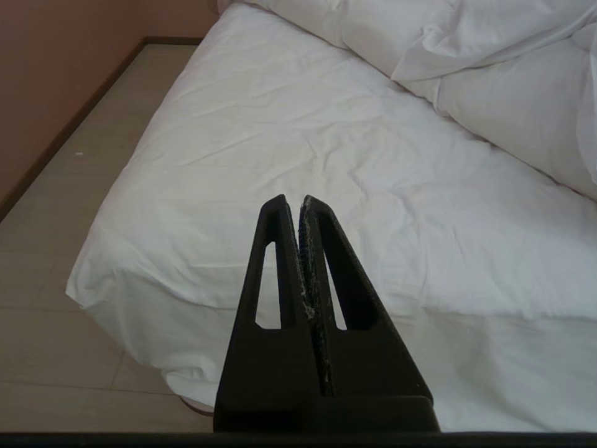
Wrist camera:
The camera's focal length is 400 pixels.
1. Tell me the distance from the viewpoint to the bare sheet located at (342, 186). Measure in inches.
20 in
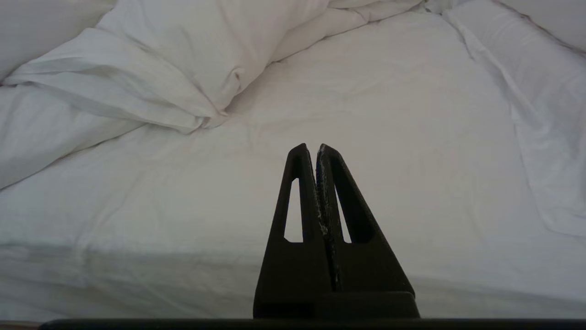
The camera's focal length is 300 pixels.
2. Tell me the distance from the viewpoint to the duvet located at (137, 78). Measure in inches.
18 in
